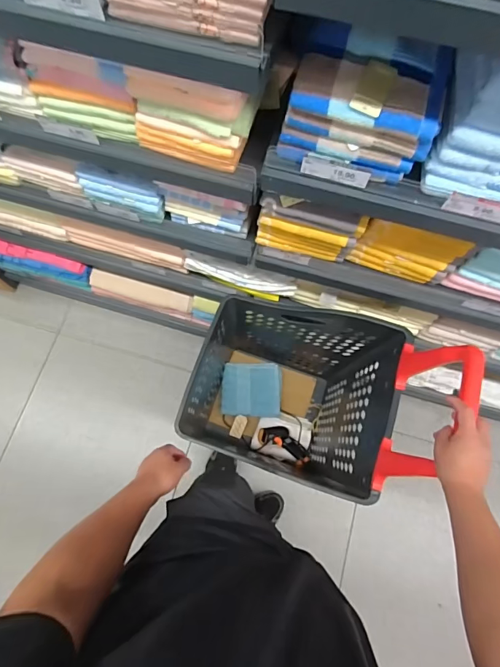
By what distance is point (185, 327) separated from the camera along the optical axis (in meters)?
1.47

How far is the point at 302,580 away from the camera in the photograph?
418 millimetres

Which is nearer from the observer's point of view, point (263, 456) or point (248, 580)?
point (248, 580)

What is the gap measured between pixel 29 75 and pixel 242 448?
46.38 inches

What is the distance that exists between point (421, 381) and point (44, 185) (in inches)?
52.01

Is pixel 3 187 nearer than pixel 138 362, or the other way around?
pixel 3 187

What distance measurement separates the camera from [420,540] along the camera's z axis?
136.0 cm

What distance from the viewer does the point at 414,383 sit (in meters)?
1.48

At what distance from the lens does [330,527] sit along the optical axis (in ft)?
4.85

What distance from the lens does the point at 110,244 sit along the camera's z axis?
1.19m

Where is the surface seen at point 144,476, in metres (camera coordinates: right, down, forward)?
(-0.154, 0.209, 0.585)

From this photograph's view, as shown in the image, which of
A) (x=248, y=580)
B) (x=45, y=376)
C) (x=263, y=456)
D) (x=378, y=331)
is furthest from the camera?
(x=45, y=376)

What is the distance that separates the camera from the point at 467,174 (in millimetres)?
575

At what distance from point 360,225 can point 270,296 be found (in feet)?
1.59

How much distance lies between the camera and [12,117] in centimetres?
71.6

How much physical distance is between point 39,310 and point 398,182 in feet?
5.19

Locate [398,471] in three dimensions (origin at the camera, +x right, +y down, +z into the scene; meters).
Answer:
(0.295, 0.274, 0.800)

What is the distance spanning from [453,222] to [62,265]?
1225mm

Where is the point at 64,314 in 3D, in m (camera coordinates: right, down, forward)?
(-0.790, -0.080, 1.714)

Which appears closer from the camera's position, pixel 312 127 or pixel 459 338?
pixel 312 127

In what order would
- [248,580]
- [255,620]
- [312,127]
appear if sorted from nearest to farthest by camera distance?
[255,620], [248,580], [312,127]

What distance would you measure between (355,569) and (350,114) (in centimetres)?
144.4

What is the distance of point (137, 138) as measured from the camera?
0.69 metres
